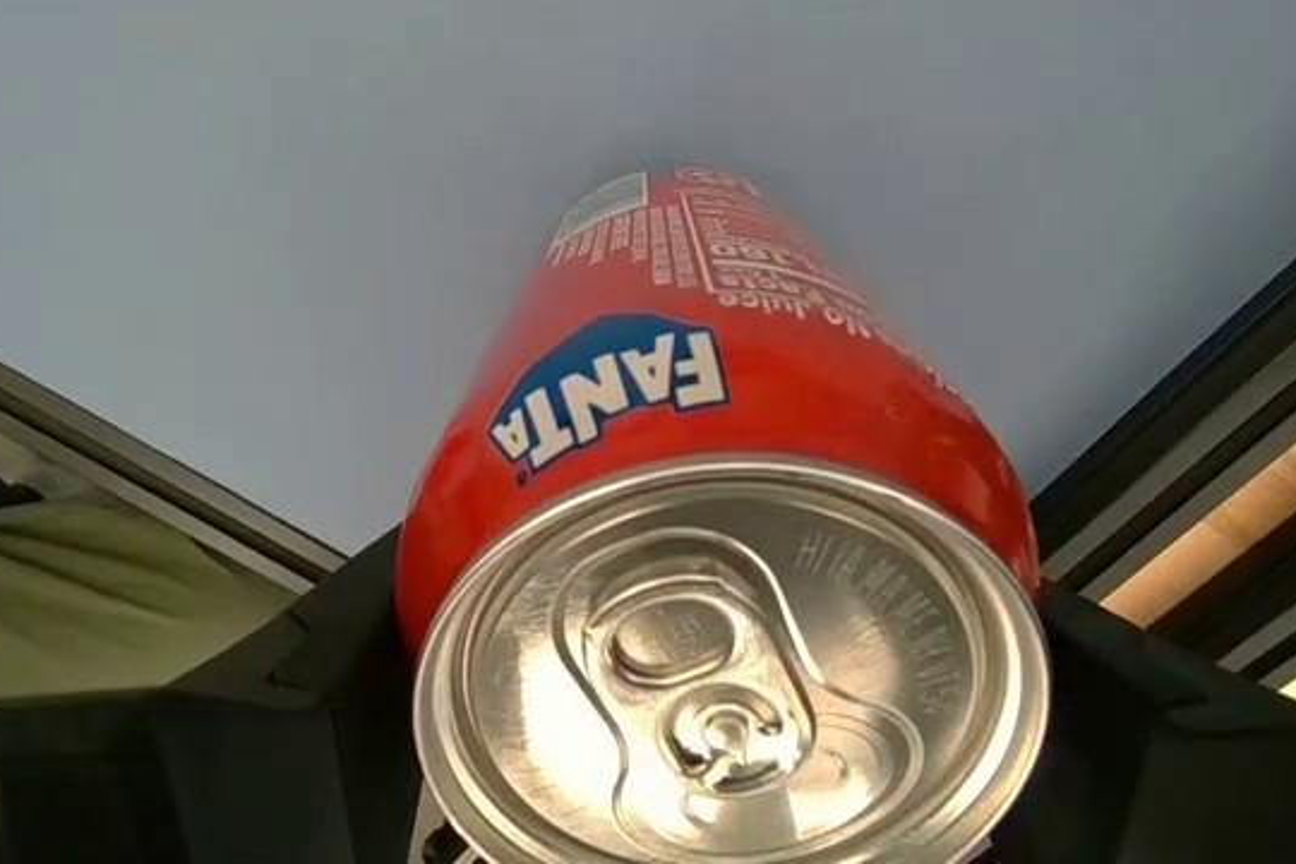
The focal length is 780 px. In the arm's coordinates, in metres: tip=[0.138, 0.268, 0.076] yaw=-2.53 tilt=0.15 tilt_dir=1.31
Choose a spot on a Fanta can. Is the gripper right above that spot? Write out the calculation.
Fanta can: pixel (718, 577)
Going straight down, the gripper lands at: (696, 567)
Offset right in the picture ≈ 0.002 m
Offset up in the picture ≈ 0.025 m
Picture right, in the arm's axes = (cos(yaw), sin(yaw)) = (cos(-2.53), sin(-2.53)) = (-0.819, -0.574)
Picture up, in the arm's axes = (-sin(yaw), cos(yaw)) = (0.574, -0.819)
Move = offset right · picture right + offset up · picture up = 0.002 · (-0.819, -0.574) + 0.025 · (0.574, -0.819) = (0.013, -0.022) m
Goal = tip + move = (0.138, 0.268) + (0.013, -0.022) = (0.151, 0.246) m
Length of the move = √(0.013² + (-0.022)²) = 0.026 m
Lined up (within 0.02 m)? 0.026 ≥ 0.02, so no
